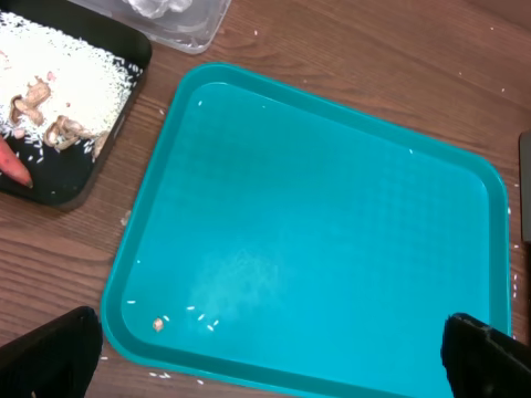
The teal tray located at (318, 231): left or right of the hand? Return JSON. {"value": "right"}
How far is the teal tray located at (318, 231) from me, looking through this camera? (in millimeters) Return JSON. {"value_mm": 370}
